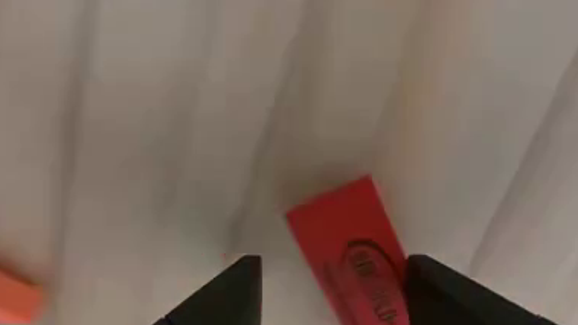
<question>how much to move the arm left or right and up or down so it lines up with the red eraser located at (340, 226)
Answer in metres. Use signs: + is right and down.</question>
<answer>-0.001, -0.010</answer>
